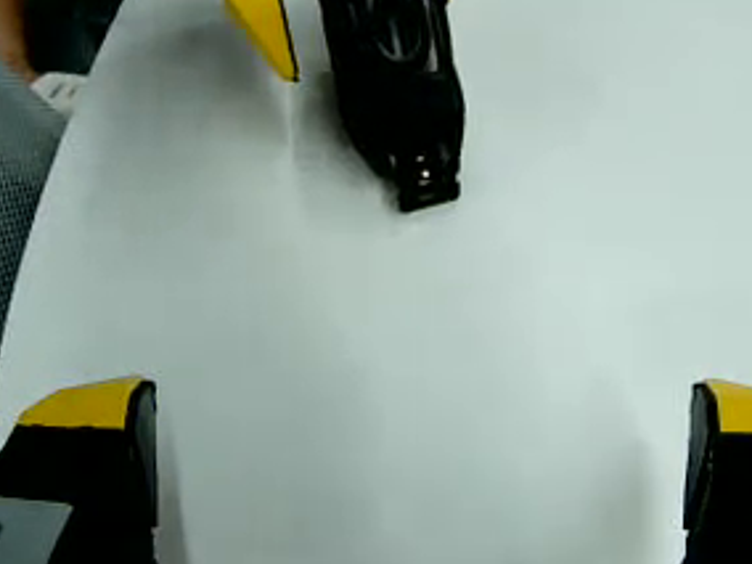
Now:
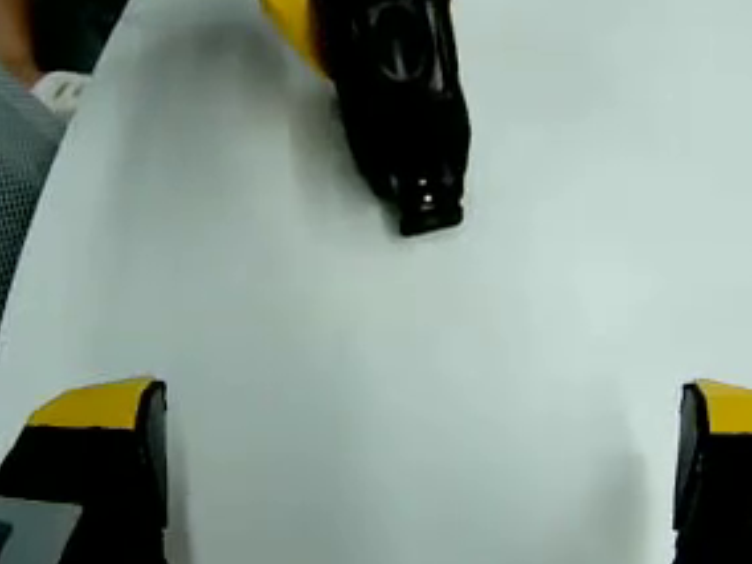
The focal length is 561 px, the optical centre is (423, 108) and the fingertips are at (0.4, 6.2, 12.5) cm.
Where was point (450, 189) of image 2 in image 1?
[447, 166]
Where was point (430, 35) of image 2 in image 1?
[425, 18]
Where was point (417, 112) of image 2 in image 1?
[413, 92]
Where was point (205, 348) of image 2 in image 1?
[207, 333]
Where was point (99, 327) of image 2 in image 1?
[99, 323]
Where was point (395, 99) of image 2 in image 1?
[393, 79]
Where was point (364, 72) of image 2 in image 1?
[361, 54]
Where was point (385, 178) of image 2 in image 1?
[383, 156]
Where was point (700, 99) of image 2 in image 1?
[687, 82]
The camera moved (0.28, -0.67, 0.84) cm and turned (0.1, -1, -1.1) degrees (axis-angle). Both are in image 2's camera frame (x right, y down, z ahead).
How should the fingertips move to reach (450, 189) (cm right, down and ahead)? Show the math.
In image 1: (447, 166)
Lens distortion: small
With the camera's turn undone = (447, 166) rotated by (-0.1, 1, 1.1) degrees = (456, 168)
Parallax in y = 168 - 189 = -21 px
Pixels from centre = 168 - 108 = 60 px
Depth = (focal length * move down - pixels from centre * move ahead) / parallax = (561 * (-0.67) - 60 * 0.84) / (-21) = (-375.87 - 50.4) / (-21) = -426.27 / (-21) = 20.3 cm
Right of the camera = (x - centre x) * depth / focal length = (450 - 423) * 20.3 / 561 = 1.0 cm
Down from the camera = (y - centre y) * depth / focal length = (189 - 108) * 20.3 / 561 = 2.9 cm
From the fingertips = (right, down, depth) - fingertips = (1.0, 2.9, 20.3) - (0.4, 6.2, 12.5) = (0.6, -3.3, 7.8) cm
Would closing now pinch that exact spot? no
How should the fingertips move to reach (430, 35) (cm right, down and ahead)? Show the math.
In image 1: (425, 18)
Lens distortion: small
With the camera's turn undone = (425, 18) rotated by (-0.1, 1, 1.1) degrees = (437, 19)
Parallax in y = 19 - 35 = -16 px
Pixels from centre = 19 - 108 = -89 px
Depth = (focal length * move down - pixels from centre * move ahead) / parallax = (561 * (-0.67) - (-89) * 0.84) / (-16) = (-375.87 - (-74.76)) / (-16) = -301.11 / (-16) = 18.8 cm
Right of the camera = (x - centre x) * depth / focal length = (430 - 423) * 18.8 / 561 = 0.2 cm
Down from the camera = (y - centre y) * depth / focal length = (35 - 108) * 18.8 / 561 = -2.4 cm
From the fingertips = (right, down, depth) - fingertips = (0.2, -2.4, 18.8) - (0.4, 6.2, 12.5) = (-0.2, -8.6, 6.3) cm
Would closing now pinch that exact spot? no
